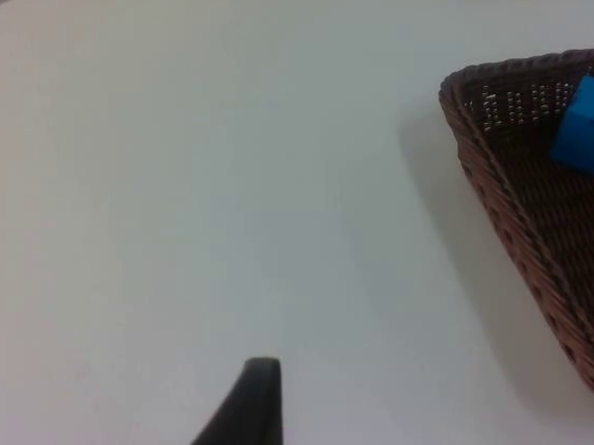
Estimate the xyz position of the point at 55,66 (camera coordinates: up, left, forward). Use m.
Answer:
(0.155, 0.239, 0.650)

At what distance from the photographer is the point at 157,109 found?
0.605 meters

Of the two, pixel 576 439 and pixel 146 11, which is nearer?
pixel 576 439

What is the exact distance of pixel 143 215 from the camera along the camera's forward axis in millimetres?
520

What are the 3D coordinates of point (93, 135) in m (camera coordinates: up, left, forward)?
(0.078, 0.181, 0.582)

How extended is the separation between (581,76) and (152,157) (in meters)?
0.367

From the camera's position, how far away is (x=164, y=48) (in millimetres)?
667

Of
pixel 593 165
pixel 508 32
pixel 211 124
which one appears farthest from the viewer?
pixel 508 32

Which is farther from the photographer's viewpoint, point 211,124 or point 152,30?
point 152,30

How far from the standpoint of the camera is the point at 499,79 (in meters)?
0.525

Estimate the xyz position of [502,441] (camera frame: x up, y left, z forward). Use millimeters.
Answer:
(-133, -125, 399)

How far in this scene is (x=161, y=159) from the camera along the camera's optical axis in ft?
1.844

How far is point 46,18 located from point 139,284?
1.246 feet

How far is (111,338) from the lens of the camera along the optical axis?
1.472ft

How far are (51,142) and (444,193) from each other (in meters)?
0.343

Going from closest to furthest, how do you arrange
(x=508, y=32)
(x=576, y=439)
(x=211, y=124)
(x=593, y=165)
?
(x=576, y=439) < (x=593, y=165) < (x=211, y=124) < (x=508, y=32)

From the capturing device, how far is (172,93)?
0.620 meters

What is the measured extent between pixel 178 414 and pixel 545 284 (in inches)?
9.53

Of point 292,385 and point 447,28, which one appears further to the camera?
point 447,28

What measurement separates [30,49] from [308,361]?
17.78 inches

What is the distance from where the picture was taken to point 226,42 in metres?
0.671

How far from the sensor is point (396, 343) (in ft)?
1.455

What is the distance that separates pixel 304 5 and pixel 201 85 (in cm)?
17.0
